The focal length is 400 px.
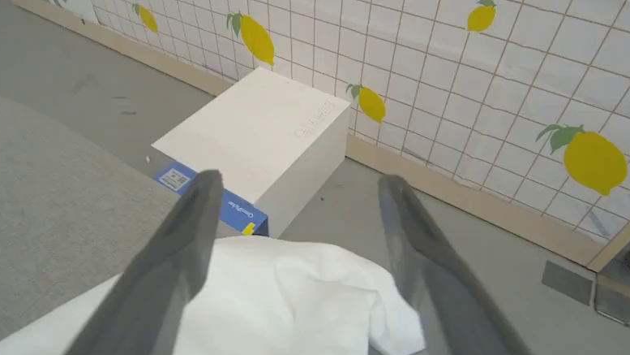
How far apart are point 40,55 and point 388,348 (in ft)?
4.07

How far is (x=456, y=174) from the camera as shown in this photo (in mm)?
707

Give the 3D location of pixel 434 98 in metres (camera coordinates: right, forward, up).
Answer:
(0.186, 0.633, 0.123)

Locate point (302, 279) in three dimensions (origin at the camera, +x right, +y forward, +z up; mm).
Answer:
(-8, 256, -63)

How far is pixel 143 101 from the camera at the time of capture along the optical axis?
3.011ft

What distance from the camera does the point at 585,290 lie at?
665 millimetres

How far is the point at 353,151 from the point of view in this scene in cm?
80.7

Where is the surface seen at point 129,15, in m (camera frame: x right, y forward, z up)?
(-0.453, 0.921, 0.396)

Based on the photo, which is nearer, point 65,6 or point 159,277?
point 159,277

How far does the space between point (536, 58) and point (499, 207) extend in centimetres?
27.8

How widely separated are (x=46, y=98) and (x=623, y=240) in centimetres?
119.4

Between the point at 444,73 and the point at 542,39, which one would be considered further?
the point at 444,73

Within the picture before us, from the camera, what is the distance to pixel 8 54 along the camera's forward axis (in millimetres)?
1061

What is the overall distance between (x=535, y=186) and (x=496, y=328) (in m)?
0.65

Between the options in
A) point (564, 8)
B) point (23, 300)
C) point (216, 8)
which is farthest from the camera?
point (216, 8)

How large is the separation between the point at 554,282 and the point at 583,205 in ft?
0.46

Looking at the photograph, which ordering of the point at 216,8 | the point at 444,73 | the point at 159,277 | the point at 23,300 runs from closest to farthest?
the point at 159,277 < the point at 23,300 < the point at 444,73 < the point at 216,8

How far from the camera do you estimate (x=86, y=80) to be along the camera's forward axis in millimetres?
976

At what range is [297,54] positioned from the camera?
0.72m

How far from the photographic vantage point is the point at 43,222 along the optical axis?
27.7cm

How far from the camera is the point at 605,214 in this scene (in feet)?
1.99

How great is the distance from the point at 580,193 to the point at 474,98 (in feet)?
0.67

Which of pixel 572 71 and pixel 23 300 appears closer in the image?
pixel 23 300
